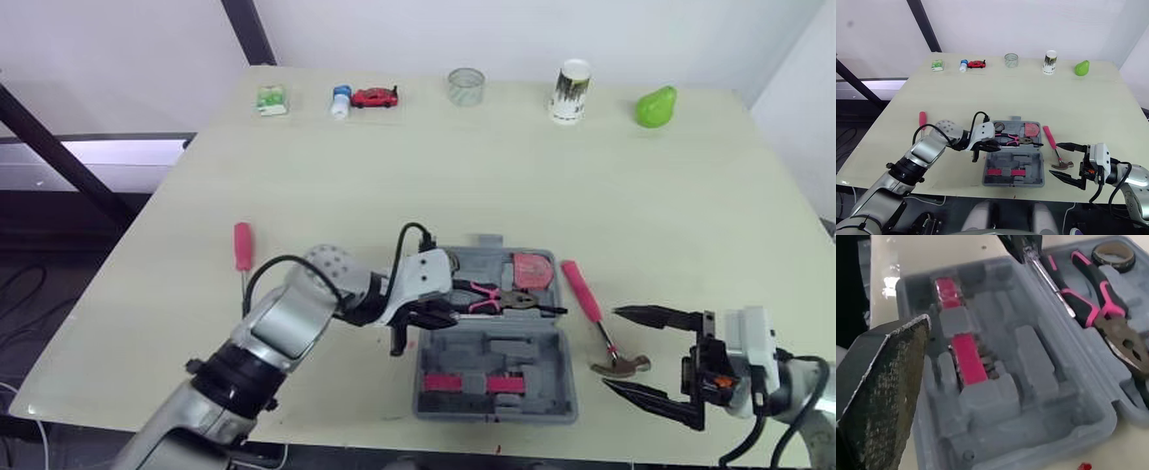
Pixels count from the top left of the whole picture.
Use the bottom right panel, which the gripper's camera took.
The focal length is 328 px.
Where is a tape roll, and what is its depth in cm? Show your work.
Pixel: (1113, 255)
Endpoints: (1095, 247), (1134, 261)
Span in pixels = √((1134 - 1095)² + (261 - 247)²) = 41 px
Physical span ≈ 4.1 cm
Distance = focal length · physical span / span in pixels = 328 · 4.1 / 41 = 32.8 cm
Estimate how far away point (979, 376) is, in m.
0.222
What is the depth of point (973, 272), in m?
0.309
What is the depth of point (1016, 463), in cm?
17.7
